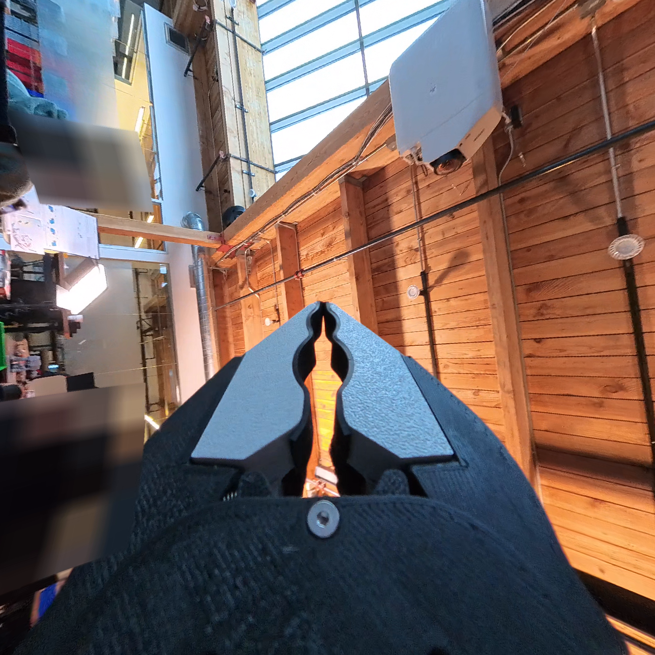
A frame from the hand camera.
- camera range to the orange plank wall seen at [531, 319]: 1923 millimeters.
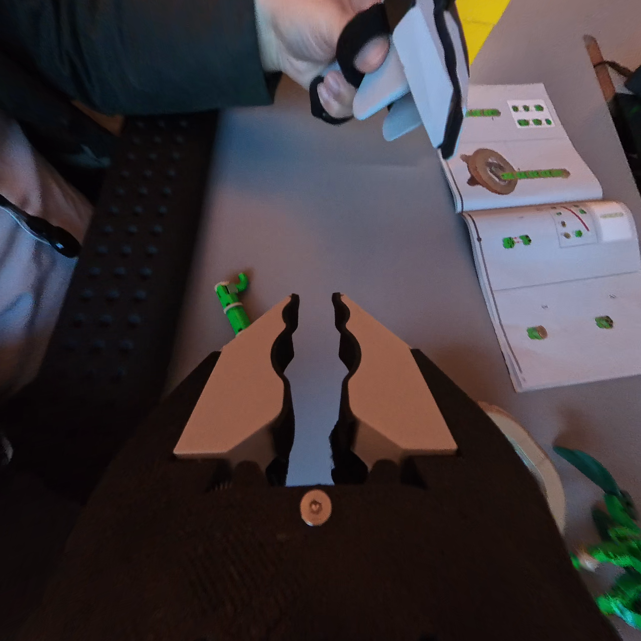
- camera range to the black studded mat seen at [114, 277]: 233 millimeters.
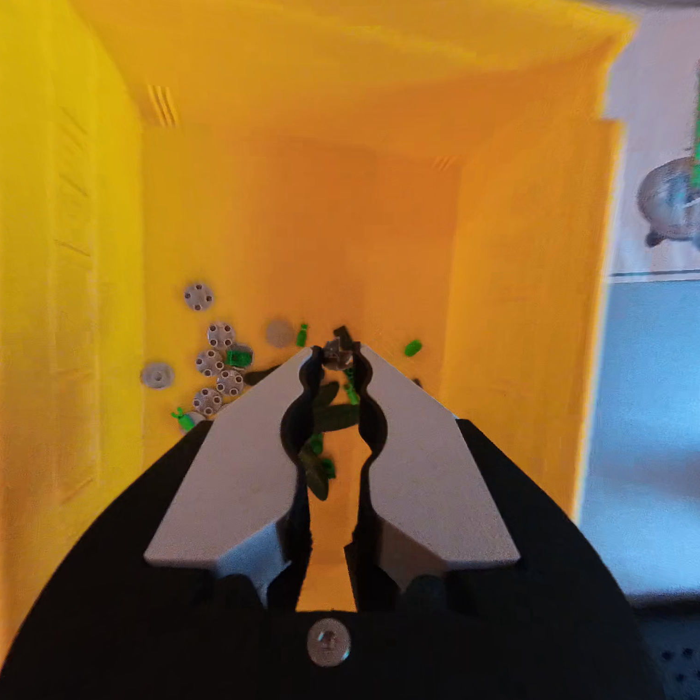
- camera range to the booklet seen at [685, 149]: 283 millimeters.
